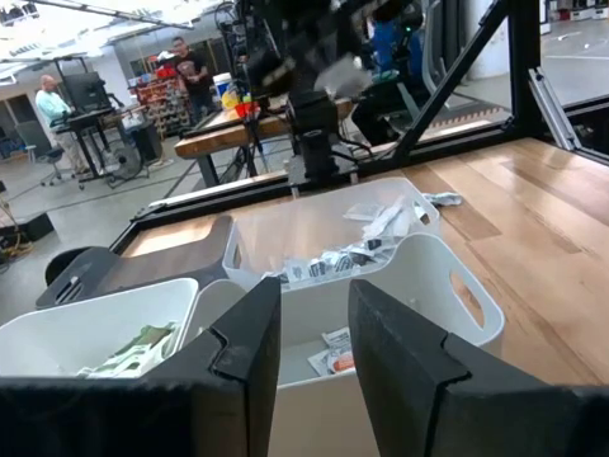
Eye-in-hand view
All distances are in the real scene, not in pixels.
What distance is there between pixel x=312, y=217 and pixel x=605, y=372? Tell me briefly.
Just about 42.2 centimetres.
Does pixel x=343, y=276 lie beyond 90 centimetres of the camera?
Nope
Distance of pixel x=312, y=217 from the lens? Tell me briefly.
Looks like 64.0 centimetres.
